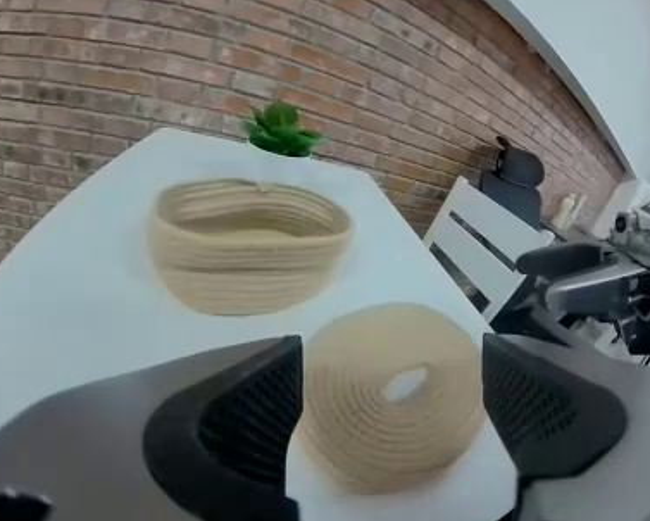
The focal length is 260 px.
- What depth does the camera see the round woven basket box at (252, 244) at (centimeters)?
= 22.2
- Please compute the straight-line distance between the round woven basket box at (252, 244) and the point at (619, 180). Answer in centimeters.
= 299.4
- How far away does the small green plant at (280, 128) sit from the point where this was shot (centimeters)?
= 36.8
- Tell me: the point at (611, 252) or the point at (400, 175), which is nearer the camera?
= point at (611, 252)
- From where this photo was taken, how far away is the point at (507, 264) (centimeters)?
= 59.8
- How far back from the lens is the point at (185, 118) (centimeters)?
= 61.3
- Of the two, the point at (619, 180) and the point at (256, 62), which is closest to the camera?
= point at (256, 62)
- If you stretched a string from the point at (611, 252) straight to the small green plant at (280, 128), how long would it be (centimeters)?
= 45.7
